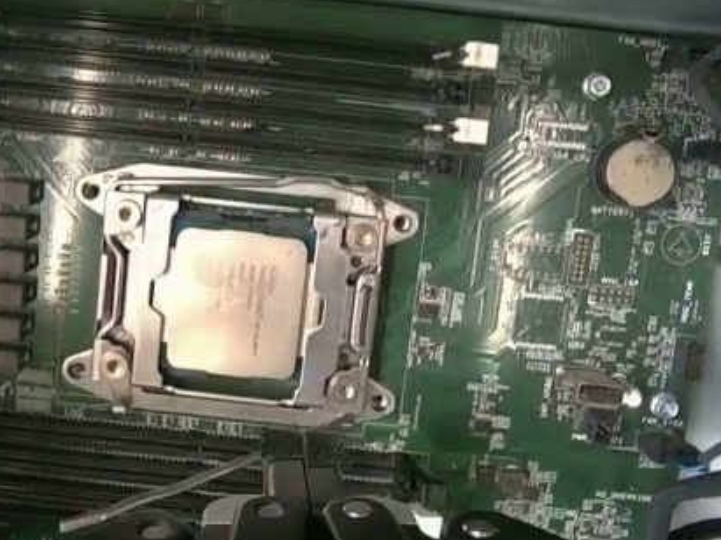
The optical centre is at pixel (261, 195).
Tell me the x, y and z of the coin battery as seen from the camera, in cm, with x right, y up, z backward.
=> 11.0, 0.7, -20.3
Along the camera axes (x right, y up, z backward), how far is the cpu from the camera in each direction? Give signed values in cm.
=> -0.7, -3.1, -20.6
